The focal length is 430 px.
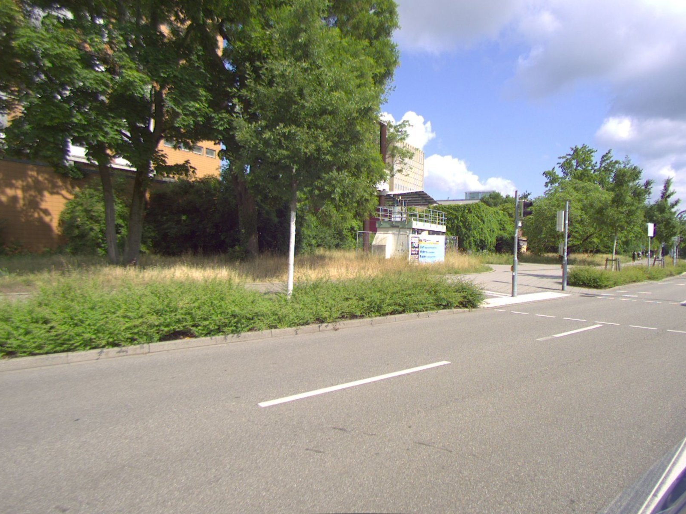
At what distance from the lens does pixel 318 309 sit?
8454mm

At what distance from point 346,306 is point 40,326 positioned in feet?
16.7

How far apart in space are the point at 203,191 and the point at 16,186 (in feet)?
27.6

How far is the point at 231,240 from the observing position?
25104 mm

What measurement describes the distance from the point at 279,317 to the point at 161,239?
1983 cm

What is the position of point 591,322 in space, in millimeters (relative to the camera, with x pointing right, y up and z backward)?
(5394, -1376, -9022)

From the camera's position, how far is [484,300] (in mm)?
12803

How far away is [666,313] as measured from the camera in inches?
414

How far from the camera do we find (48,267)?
1508 cm

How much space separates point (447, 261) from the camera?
75.2 feet

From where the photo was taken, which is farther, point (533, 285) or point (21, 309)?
point (533, 285)

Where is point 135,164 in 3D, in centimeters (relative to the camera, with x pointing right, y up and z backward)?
(-670, 288, -1408)

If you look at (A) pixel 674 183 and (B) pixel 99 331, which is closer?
(B) pixel 99 331

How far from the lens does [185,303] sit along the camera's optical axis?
7040 mm

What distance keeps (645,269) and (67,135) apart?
25981mm

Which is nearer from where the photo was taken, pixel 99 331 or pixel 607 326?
pixel 99 331

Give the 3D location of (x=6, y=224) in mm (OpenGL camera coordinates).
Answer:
(-15857, 1474, -20846)

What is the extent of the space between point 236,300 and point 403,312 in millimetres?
4042

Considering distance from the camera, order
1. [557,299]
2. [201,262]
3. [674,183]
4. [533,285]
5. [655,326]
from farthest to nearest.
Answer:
[674,183] > [201,262] > [533,285] > [557,299] > [655,326]

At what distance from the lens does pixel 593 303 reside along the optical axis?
12557mm

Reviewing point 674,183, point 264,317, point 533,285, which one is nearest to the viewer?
point 264,317

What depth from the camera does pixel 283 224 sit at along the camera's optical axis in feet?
84.8

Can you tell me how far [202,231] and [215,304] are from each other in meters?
18.8
